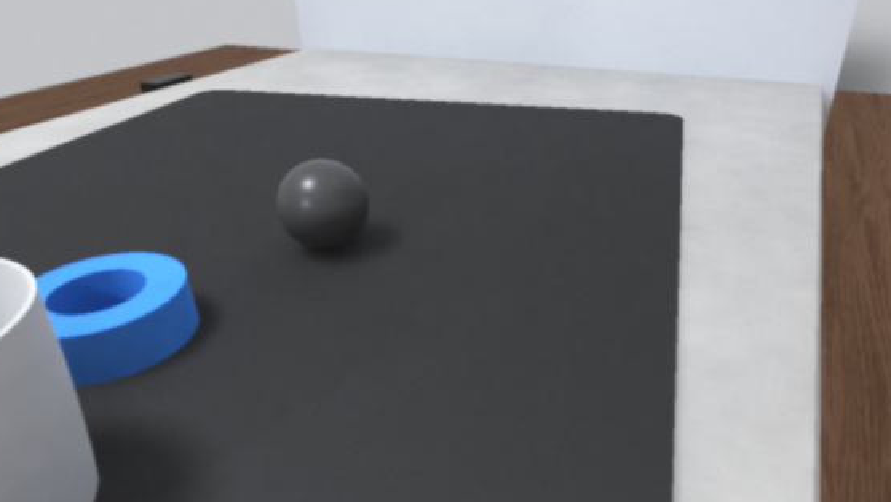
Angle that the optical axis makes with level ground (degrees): 27
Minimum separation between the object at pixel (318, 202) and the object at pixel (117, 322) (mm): 47
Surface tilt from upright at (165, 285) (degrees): 90
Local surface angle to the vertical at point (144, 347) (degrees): 0
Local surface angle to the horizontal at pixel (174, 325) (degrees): 90
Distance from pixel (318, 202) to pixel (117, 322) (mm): 89
